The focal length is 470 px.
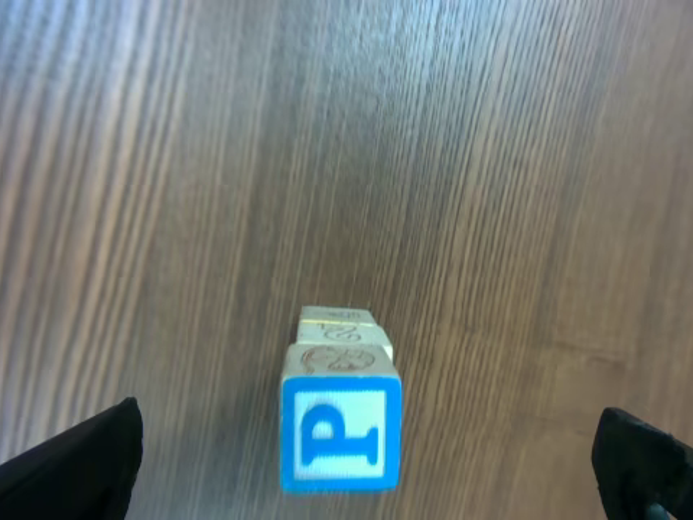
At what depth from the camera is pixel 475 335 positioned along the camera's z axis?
210 millimetres

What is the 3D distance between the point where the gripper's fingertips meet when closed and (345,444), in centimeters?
2.1

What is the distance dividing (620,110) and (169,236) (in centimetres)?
20.6

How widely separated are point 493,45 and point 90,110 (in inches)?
6.70

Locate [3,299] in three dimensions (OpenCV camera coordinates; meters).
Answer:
(-0.140, 0.016, 0.197)

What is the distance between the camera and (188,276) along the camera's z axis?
200 millimetres

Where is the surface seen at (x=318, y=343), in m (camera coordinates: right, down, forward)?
(-0.008, 0.025, 0.141)

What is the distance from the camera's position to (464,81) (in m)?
0.200

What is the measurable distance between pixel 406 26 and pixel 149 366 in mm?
181

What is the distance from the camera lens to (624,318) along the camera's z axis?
8.40 inches

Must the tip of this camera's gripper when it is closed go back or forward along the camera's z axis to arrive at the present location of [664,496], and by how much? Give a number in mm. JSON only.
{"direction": "back", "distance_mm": 24}

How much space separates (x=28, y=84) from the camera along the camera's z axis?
190mm

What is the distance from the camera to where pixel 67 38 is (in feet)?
0.623

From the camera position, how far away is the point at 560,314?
211mm

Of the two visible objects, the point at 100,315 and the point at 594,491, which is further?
the point at 594,491

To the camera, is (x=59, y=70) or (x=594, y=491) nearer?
(x=59, y=70)

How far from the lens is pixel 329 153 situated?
0.653 ft

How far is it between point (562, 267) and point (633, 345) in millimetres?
53

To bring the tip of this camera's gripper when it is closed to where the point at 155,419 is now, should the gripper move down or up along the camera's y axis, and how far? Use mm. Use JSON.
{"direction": "down", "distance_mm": 34}

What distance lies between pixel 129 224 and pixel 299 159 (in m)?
0.075

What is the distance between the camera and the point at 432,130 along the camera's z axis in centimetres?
20.1

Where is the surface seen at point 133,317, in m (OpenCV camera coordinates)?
(-0.089, 0.024, 0.200)

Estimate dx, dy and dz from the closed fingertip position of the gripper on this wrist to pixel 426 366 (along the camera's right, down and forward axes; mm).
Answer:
(32, 13, 114)

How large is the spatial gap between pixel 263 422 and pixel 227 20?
170 mm
